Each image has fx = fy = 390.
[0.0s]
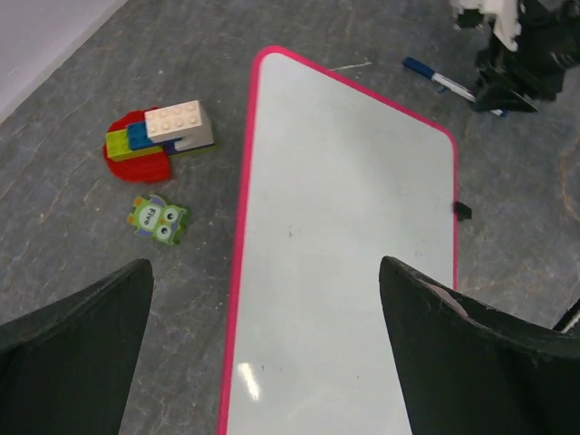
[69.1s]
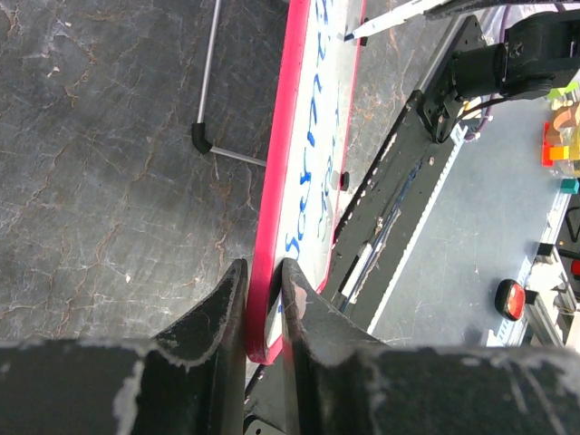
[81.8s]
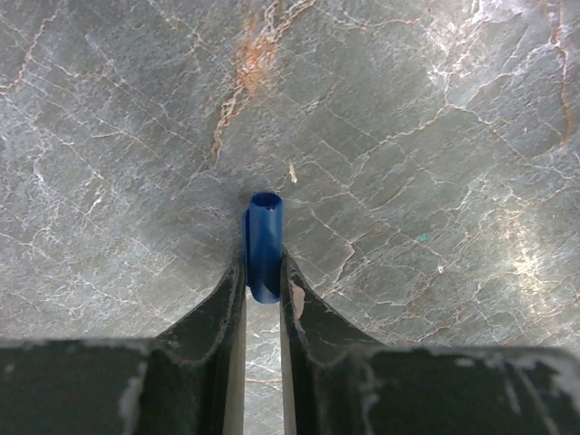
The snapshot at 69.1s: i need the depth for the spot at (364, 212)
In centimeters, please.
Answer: roughly 46.1 cm
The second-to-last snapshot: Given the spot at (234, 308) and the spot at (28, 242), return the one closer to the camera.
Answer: the spot at (234, 308)
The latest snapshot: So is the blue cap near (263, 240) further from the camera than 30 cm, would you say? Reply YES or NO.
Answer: NO
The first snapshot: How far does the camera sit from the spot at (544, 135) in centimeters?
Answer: roughly 49.1 cm
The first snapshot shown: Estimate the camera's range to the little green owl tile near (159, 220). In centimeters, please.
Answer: roughly 47.7 cm
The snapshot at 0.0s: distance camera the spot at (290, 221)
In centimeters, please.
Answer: roughly 30.3 cm
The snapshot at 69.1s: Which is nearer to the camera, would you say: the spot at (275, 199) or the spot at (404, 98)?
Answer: the spot at (275, 199)
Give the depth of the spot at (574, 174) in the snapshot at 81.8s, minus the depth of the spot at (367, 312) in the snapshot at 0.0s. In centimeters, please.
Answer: -19.7 cm
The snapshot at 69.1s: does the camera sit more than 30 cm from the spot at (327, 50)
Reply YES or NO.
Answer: NO
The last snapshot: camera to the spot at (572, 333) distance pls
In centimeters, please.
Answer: roughly 18.1 cm
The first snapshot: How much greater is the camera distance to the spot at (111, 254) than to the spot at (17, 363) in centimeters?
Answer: roughly 42.3 cm
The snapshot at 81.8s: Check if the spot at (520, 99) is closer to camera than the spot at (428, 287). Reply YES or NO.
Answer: YES
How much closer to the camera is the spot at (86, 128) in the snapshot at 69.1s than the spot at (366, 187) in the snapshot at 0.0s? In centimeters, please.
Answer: 9.9 cm
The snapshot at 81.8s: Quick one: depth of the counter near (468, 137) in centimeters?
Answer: roughly 12.8 cm
